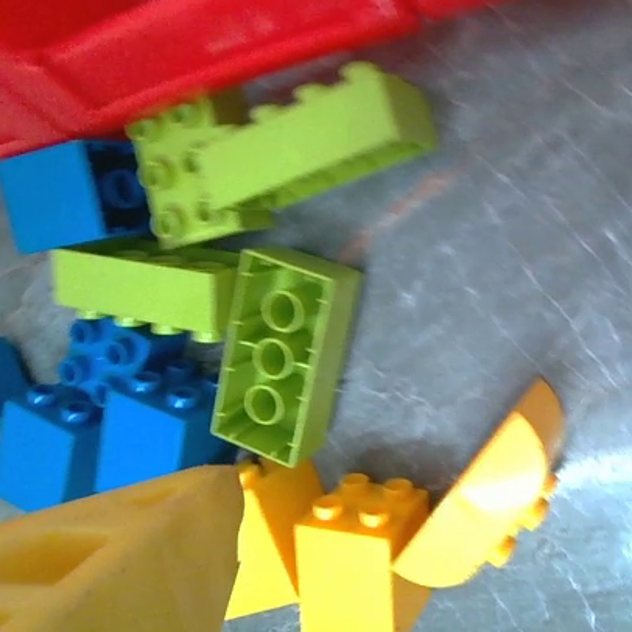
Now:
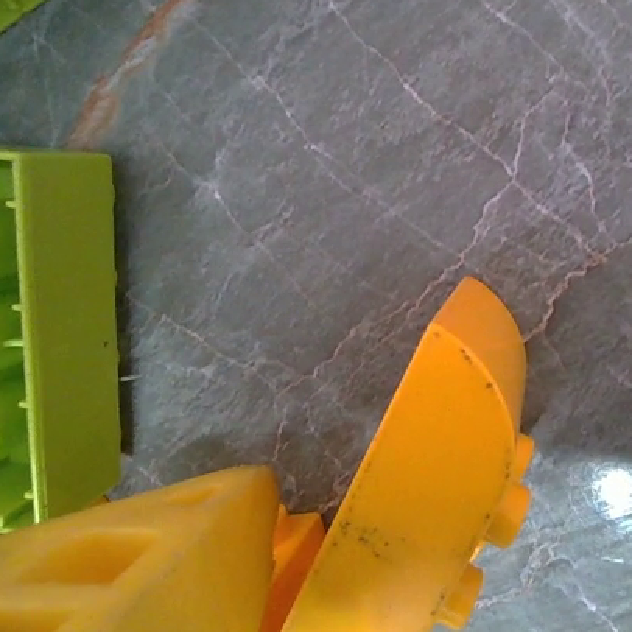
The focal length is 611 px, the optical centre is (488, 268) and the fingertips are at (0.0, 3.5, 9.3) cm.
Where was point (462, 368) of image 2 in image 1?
[527, 435]
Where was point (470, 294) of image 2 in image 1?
[539, 391]
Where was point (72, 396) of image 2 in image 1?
[319, 397]
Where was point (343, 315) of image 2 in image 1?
[465, 382]
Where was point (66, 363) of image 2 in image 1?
[322, 380]
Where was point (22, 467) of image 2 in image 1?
[285, 428]
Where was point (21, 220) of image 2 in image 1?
[326, 309]
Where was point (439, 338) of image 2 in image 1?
[517, 417]
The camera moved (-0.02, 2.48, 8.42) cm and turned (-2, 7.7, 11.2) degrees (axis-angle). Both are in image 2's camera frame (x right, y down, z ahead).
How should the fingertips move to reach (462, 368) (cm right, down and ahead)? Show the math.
Same point in image 1: (527, 435)
Lens distortion: small
With the camera's turn undone = (527, 435) rotated by (2, -7.7, -11.2) degrees = (475, 409)
Shift in y = 409 - 368 = 41 px
Pixels from centre = 409 - 268 = 141 px
Depth = (focal length * move down - pixels from centre * move ahead) / shift = (611 * 2.48 - 141 * 8.42) / 41 = (1515.28 - 1187.22) / 41 = 328.06 / 41 = 8.0 cm
Right of the camera = (x - centre x) * depth / focal length = (462 - 488) * 8.0 / 611 = -0.3 cm
Down from the camera = (y - centre y) * depth / focal length = (368 - 268) * 8.0 / 611 = 1.3 cm
From the fingertips = (right, down, depth) - fingertips = (-0.3, 1.3, 8.0) - (0.0, 3.5, 9.3) = (-0.3, -2.2, -1.3) cm
If I closed now, would that point be between the fingertips? no
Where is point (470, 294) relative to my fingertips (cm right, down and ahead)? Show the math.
Same point in image 1: (539, 391)
Lens distortion: small
With the camera's turn undone = (539, 391) rotated by (2, -7.7, -11.2) degrees = (478, 364)
Shift in y = 364 - 294 = 70 px
Pixels from centre = 364 - 268 = 96 px
Depth = (focal length * move down - pixels from centre * move ahead) / shift = (611 * 2.48 - 96 * 8.42) / 70 = (1515.28 - 808.32) / 70 = 706.96 / 70 = 10.1 cm
Right of the camera = (x - centre x) * depth / focal length = (470 - 488) * 10.1 / 611 = -0.3 cm
Down from the camera = (y - centre y) * depth / focal length = (294 - 268) * 10.1 / 611 = 0.4 cm
From the fingertips = (right, down, depth) - fingertips = (-0.3, 0.4, 10.1) - (0.0, 3.5, 9.3) = (-0.3, -3.1, 0.8) cm
If I closed now, would that point be between the fingertips? no
